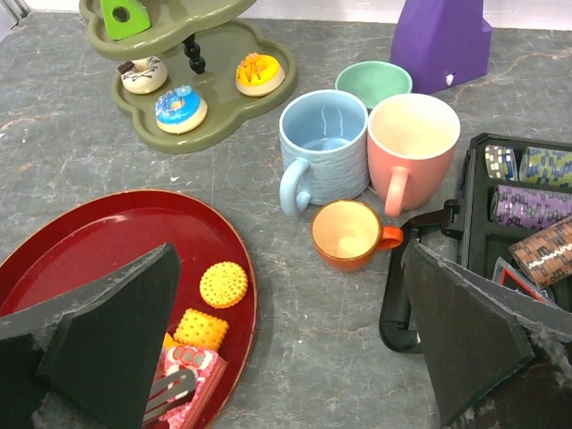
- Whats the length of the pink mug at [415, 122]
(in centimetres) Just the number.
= 11
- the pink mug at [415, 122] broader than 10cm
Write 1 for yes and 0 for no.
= 0
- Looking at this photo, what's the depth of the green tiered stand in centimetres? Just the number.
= 44
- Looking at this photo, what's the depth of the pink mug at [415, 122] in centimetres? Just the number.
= 39
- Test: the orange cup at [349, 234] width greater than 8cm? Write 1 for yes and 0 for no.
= 0
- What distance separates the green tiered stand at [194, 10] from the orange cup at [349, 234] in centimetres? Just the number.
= 30
